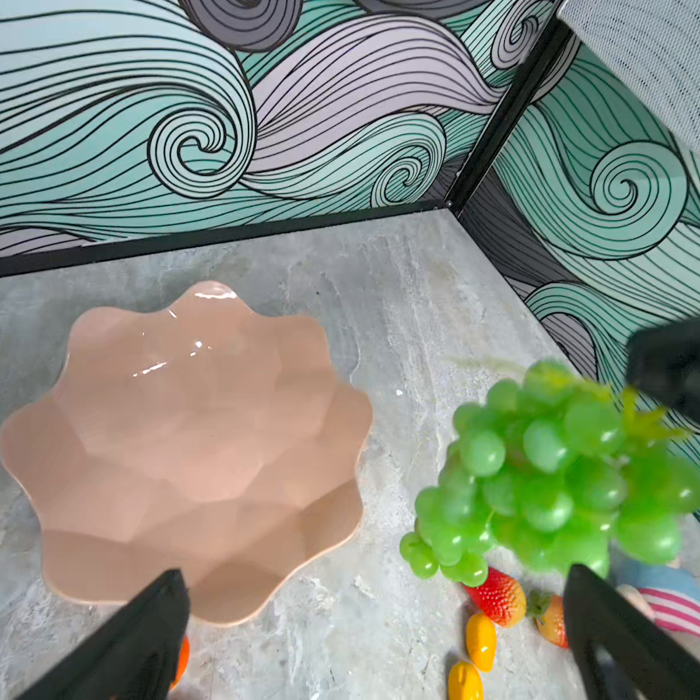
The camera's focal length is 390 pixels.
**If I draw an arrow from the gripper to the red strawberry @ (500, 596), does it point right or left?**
Right.

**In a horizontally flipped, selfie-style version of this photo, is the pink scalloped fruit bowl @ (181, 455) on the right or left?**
Right.

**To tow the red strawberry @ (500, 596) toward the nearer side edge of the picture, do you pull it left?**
No.

